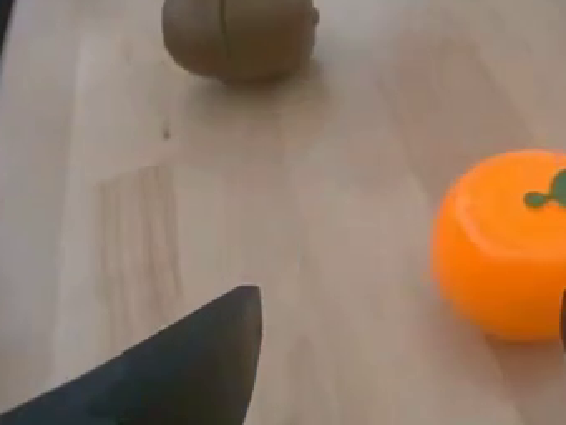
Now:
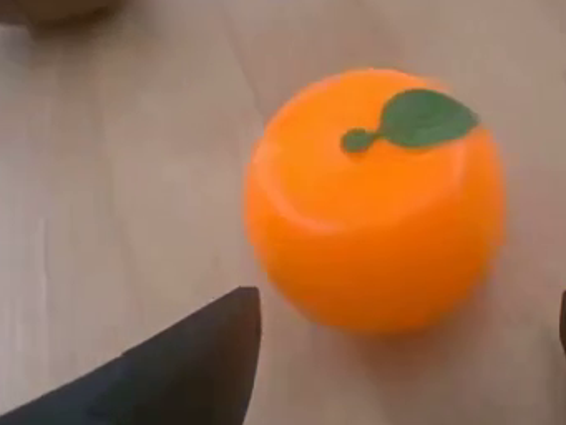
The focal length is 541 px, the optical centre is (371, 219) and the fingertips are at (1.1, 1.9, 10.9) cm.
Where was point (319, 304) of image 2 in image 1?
[489, 311]
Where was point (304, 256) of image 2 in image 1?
[489, 276]
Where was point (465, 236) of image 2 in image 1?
out of view
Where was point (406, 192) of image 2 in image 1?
out of view
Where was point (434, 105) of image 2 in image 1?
out of view
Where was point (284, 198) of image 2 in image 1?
[479, 235]
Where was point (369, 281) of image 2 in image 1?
[534, 298]
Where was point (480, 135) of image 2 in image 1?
out of view
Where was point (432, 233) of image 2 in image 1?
out of view
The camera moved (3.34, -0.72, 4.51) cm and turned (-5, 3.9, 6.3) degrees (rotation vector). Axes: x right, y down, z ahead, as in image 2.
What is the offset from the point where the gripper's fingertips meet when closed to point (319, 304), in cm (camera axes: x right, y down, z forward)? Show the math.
Match in image 1: (489, 311)
Lens distortion: small
Corrected for the turn = (489, 311) rotated by (5, -3.9, -6.3) degrees = (457, 251)
Shift in x = 457 − 319 = 138 px
Pixels from centre = 457 − 371 = 86 px
Depth = (focal length × move right − pixels from centre × move ahead) ÷ shift = (541 × 3.34 − 86 × 4.51) ÷ 138 = (1806.94 − 387.86) ÷ 138 = 1419.08 ÷ 138 = 10.3 cm
Right of the camera = (x − centre x) × depth ÷ focal length = (319 − 371) × 10.3 ÷ 541 = -1.0 cm
Down from the camera = (y − centre y) × depth ÷ focal length = (304 − 219) × 10.3 ÷ 541 = 1.6 cm
From the fingertips = (right, down, depth) − fingertips = (-1.0, 1.6, 10.3) − (1.1, 1.9, 10.9) = (-2.1, -0.3, -0.6) cm
Is that point where the fingertips would close? maybe
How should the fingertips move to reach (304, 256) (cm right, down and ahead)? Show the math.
Match in image 1: (489, 276)
Lens distortion: small
Corrected for the turn = (489, 276) rotated by (5, -3.9, -6.3) degrees = (453, 217)
Shift in x = 453 − 304 = 149 px
Pixels from centre = 453 − 371 = 82 px
Depth = (focal length × move right − pixels from centre × move ahead) ÷ shift = (541 × 3.34 − 82 × 4.51) ÷ 149 = (1806.94 − 369.82) ÷ 149 = 1437.12 ÷ 149 = 9.6 cm
Right of the camera = (x − centre x) × depth ÷ focal length = (304 − 371) × 9.6 ÷ 541 = -1.2 cm
Down from the camera = (y − centre y) × depth ÷ focal length = (256 − 219) × 9.6 ÷ 541 = 0.7 cm
From the fingertips = (right, down, depth) − fingertips = (-1.2, 0.7, 9.6) − (1.1, 1.9, 10.9) = (-2.3, -1.2, -1.3) cm
Is that point where the fingertips would close? maybe
